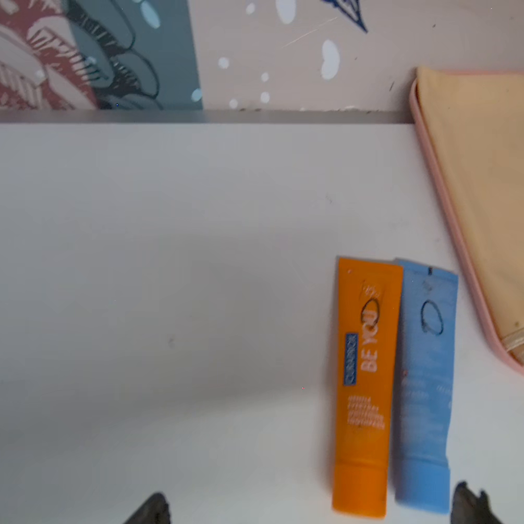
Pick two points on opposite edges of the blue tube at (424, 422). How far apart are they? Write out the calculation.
Real span ≈ 14.7 cm
Edge pixels: (423, 264), (425, 510)
Apparent span = √((425 - 423)² + (510 - 264)²) = 246 px
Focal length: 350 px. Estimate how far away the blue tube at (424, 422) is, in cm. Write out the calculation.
Distance from the camera = focal length · real span / apparent span = 350 · 14.7 / 246 = 20.9 cm
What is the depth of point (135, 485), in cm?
18.9
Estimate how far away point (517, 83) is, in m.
0.334
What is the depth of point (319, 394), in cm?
21.9
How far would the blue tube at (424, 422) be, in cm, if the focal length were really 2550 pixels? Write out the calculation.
Distance from the camera = focal length · real span / apparent span = 2550 · 14.7 / 246 = 152.4 cm
